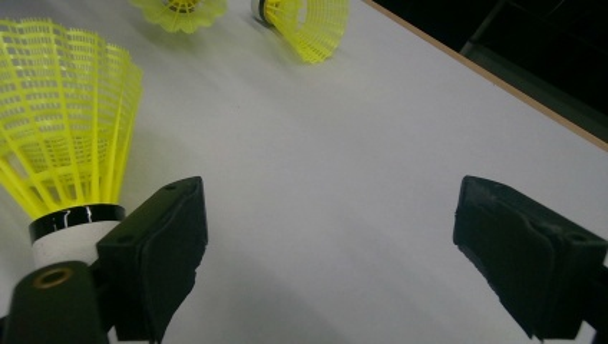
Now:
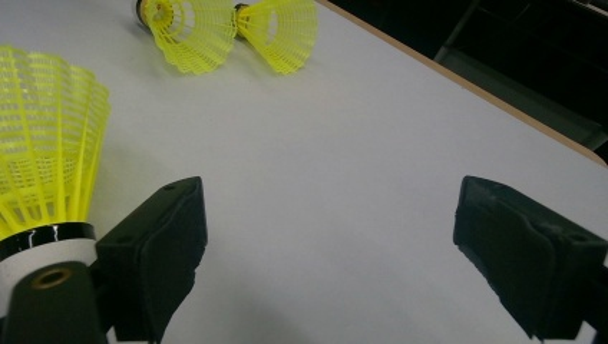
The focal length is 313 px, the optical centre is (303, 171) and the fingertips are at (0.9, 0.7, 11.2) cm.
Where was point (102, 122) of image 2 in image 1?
[134, 104]
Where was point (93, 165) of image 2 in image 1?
[126, 147]
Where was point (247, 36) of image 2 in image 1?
[275, 23]
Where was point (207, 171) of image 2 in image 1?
[233, 159]
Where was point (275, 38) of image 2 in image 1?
[303, 26]
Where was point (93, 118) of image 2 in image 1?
[127, 99]
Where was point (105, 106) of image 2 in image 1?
[138, 88]
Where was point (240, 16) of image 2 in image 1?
[269, 2]
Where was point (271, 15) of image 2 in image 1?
[301, 1]
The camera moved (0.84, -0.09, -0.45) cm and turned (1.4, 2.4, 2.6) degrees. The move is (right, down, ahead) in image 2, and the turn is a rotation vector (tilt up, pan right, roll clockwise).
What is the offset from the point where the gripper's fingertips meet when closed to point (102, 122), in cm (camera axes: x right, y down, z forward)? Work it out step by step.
Same point in image 1: (134, 104)
Lens distortion: small
Corrected for the turn = (134, 104) rotated by (-1.4, -2.4, -2.6) degrees = (115, 119)
Disparity in x = 115 − 102 = 13 px
Pixels from centre = 115 − 303 = -188 px
Depth = (focal length × move right − pixels from centre × move ahead) ÷ disparity = (313 × 0.84 − (-188) × (-0.45)) ÷ 13 = (262.92 − 84.6) ÷ 13 = 178.32 ÷ 13 = 13.7 cm
Right of the camera = (x − centre x) × depth ÷ focal length = (102 − 303) × 13.7 ÷ 313 = -8.8 cm
Down from the camera = (y − centre y) × depth ÷ focal length = (122 − 171) × 13.7 ÷ 313 = -2.1 cm
Offset = (right, down, depth) − fingertips = (-8.8, -2.1, 13.7) − (0.9, 0.7, 11.2) = (-9.7, -2.8, 2.5) cm
Between the fingers? no
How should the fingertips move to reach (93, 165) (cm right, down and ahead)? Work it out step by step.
Same point in image 1: (126, 147)
Lens distortion: small
Corrected for the turn = (126, 147) rotated by (-1.4, -2.4, -2.6) degrees = (108, 163)
Disparity in x = 108 − 93 = 15 px
Pixels from centre = 108 − 303 = -195 px
Depth = (focal length × move right − pixels from centre × move ahead) ÷ disparity = (313 × 0.84 − (-195) × (-0.45)) ÷ 15 = (262.92 − 87.75) ÷ 15 = 175.17 ÷ 15 = 11.7 cm
Right of the camera = (x − centre x) × depth ÷ focal length = (93 − 303) × 11.7 ÷ 313 = -7.8 cm
Down from the camera = (y − centre y) × depth ÷ focal length = (165 − 171) × 11.7 ÷ 313 = -0.2 cm
Offset = (right, down, depth) − fingertips = (-7.8, -0.2, 11.7) − (0.9, 0.7, 11.2) = (-8.7, -0.9, 0.5) cm
Between the fingers? no
